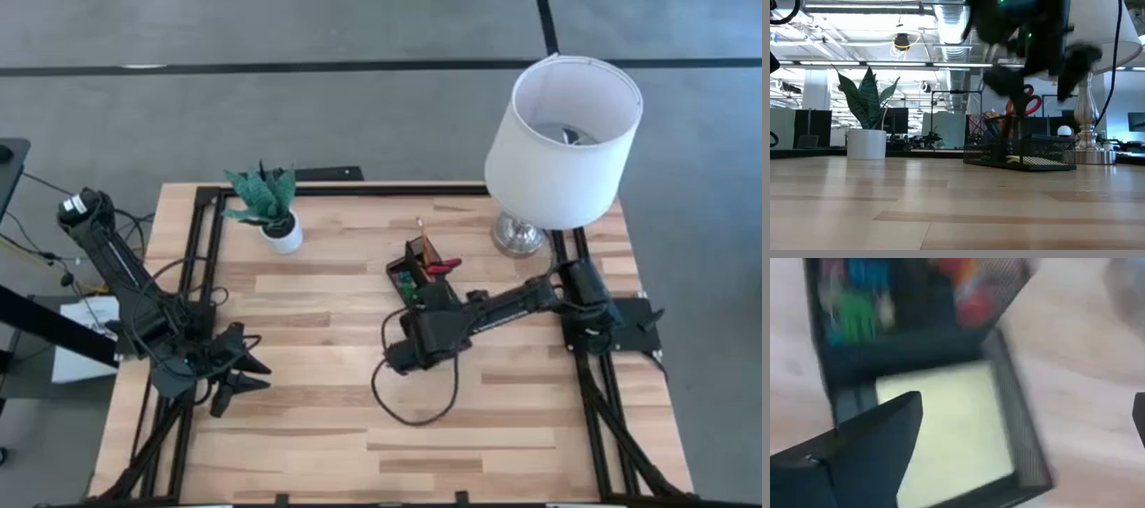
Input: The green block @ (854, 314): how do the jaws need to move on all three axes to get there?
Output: 0.098 metres left, 0.015 metres up and 0.075 metres forward
